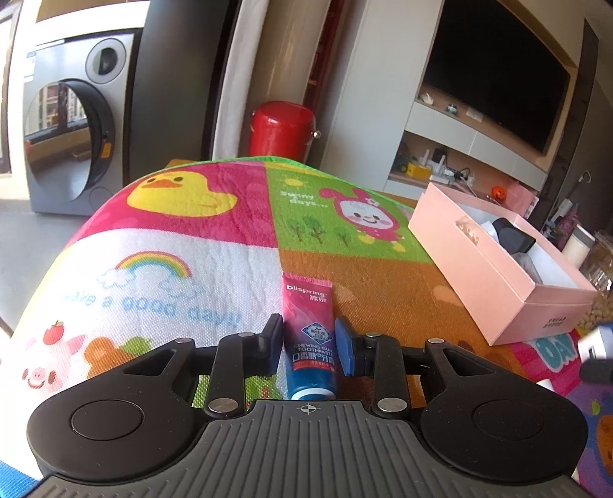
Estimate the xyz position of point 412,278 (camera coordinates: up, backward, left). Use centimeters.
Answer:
(-2.6, -26.4, -10.1)

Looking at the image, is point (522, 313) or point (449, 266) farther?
point (449, 266)

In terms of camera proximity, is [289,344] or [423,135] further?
[423,135]

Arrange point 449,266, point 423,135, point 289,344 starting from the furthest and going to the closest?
1. point 423,135
2. point 449,266
3. point 289,344

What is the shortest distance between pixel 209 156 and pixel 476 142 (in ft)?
5.898

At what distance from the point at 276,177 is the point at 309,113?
0.845 metres

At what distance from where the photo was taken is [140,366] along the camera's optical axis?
0.239 ft

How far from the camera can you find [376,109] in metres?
1.486

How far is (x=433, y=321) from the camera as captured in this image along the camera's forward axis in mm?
217

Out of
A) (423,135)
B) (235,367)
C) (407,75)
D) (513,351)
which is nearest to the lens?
(235,367)

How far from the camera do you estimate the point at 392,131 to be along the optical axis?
1581 millimetres

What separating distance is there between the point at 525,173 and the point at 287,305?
2731 mm

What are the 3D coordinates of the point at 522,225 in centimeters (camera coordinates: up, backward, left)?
(4.3, -36.0, -34.3)

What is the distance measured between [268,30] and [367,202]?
1.162m

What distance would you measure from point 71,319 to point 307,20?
1461mm

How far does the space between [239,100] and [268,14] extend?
0.512 m

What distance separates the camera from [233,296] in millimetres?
188

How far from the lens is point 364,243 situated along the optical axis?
29.7 centimetres

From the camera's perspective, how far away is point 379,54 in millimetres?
1293

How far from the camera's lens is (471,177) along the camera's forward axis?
2.188 meters

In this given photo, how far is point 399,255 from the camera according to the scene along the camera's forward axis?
0.296 meters

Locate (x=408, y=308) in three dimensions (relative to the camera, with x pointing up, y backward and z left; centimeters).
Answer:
(-4.7, -22.4, -8.4)

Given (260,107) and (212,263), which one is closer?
(212,263)
